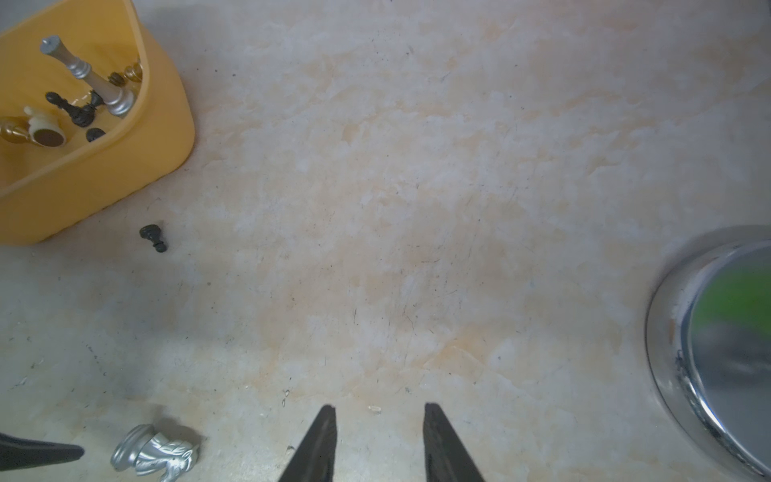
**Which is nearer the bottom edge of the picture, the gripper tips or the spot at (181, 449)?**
the spot at (181, 449)

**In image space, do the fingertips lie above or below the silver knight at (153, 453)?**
above

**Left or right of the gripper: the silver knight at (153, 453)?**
left

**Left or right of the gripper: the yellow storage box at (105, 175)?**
left

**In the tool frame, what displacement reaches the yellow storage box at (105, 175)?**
240 mm to the left; 39 mm up; 171 mm forward

